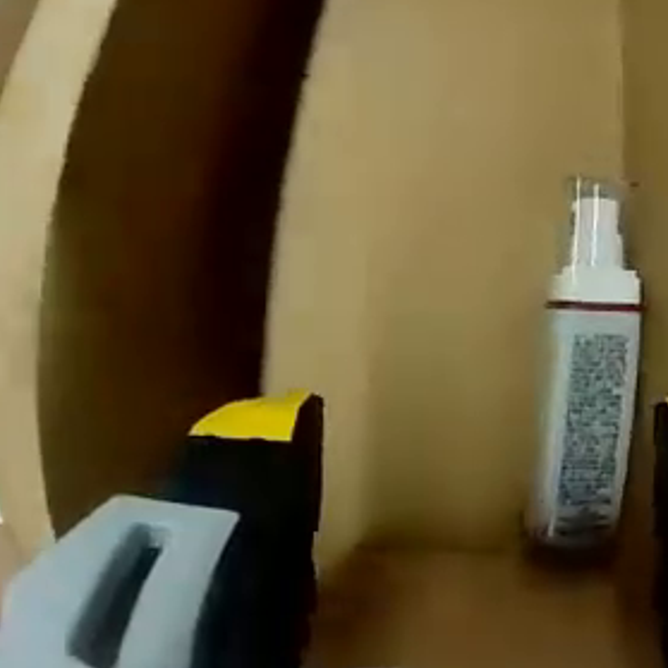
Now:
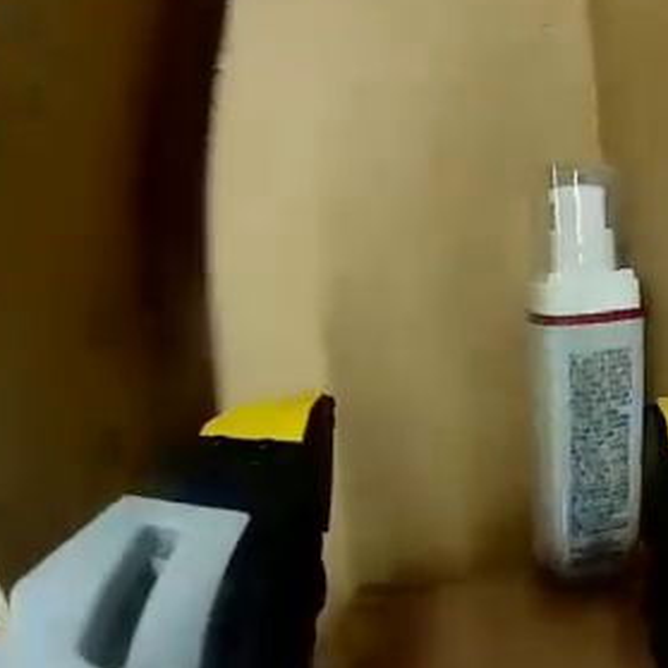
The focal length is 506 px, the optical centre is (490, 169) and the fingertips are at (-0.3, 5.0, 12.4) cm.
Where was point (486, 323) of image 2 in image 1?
[509, 310]
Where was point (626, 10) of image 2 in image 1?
[651, 58]
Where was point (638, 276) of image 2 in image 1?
[640, 276]
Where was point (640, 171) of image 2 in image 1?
[652, 191]
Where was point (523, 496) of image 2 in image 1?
[521, 465]
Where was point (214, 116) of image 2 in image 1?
[299, 112]
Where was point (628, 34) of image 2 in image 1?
[652, 79]
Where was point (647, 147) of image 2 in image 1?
[660, 171]
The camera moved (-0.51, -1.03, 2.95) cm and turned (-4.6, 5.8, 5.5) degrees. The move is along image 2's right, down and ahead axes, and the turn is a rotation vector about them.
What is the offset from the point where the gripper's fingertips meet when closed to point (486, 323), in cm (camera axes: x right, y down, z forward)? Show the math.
Match in image 1: (509, 310)
Lens distortion: small
Corrected for the turn = (509, 310) rotated by (4.6, -5.8, -5.5) degrees = (469, 267)
Disparity in y = 267 - 323 = -56 px
Pixels from centre = 267 - 169 = 98 px
Depth = (focal length × move down - pixels from centre × move ahead) / disparity = (506 × (-1.03) - 98 × 2.95) / (-56) = (-521.18 - 289.1) / (-56) = -810.28 / (-56) = 14.5 cm
Right of the camera ≈ -0.1 cm
Down from the camera ≈ 4.6 cm
From the fingertips = (right, down, depth) - fingertips = (-0.1, 4.6, 14.5) - (-0.3, 5.0, 12.4) = (0.2, -0.4, 2.1) cm
Would the fingertips close on that exact spot? no
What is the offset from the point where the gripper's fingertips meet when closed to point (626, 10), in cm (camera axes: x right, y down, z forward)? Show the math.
Match in image 1: (651, 58)
Lens distortion: small
Corrected for the turn = (651, 58) rotated by (4.6, -5.8, -5.5) degrees = (586, 5)
Disparity in x = 586 - 626 = -40 px
Pixels from centre = 586 - 490 = 96 px
Depth = (focal length × move right - pixels from centre × move ahead) / disparity = (506 × (-0.51) - 96 × 2.95) / (-40) = (-258.06 - 283.2) / (-40) = -541.26 / (-40) = 13.5 cm
Right of the camera ≈ 3.9 cm
Down from the camera ≈ -4.5 cm
From the fingertips = (right, down, depth) - fingertips = (3.9, -4.5, 13.5) - (-0.3, 5.0, 12.4) = (4.2, -9.5, 1.1) cm
Would the fingertips close on that exact spot? no
